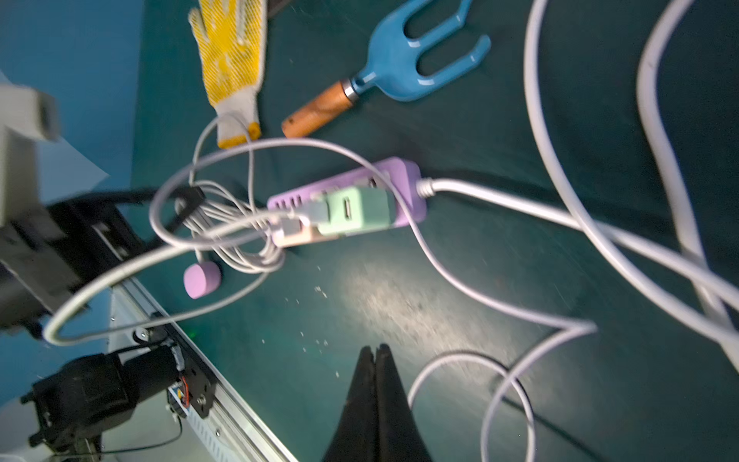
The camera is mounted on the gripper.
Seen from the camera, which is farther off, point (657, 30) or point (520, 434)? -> Point (520, 434)
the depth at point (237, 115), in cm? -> 32.4 cm
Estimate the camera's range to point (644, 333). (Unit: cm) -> 15.7 cm
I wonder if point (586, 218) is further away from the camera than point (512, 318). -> No
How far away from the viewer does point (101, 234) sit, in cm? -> 18.0 cm
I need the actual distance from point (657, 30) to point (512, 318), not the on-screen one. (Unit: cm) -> 18.2 cm
